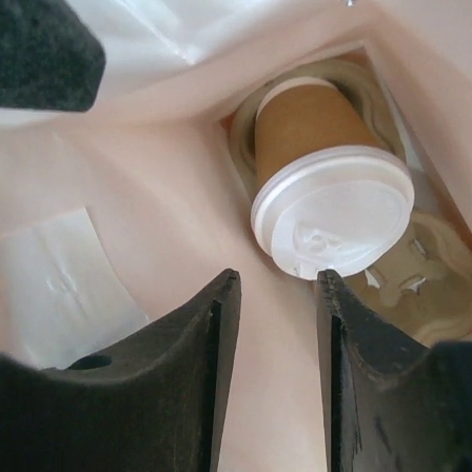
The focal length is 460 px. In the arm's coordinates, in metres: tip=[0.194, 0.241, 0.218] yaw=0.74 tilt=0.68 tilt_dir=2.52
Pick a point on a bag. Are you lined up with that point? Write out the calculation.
Bag: pixel (33, 174)
Spot straight below the gripper: (307, 225)
Error right in the image ≈ -0.065 m
Error up in the image ≈ 0.036 m
Image right, in the arm's axes = (cos(yaw), sin(yaw)) = (cos(0.74), sin(0.74)) = (0.738, 0.674)
Image up, in the arm's axes = (-sin(yaw), cos(yaw)) = (-0.674, 0.738)
Move = error right × image right + error up × image up = -0.065 × (0.738, 0.674) + 0.036 × (-0.674, 0.738) = (-0.072, -0.017) m
Target = tip + move = (0.194, 0.241) + (-0.072, -0.017) = (0.122, 0.224) m
Length of the move = √((-0.072)² + (-0.017)²) = 0.074 m
Lined up (within 0.02 m)? 0.074 ≥ 0.02, so no
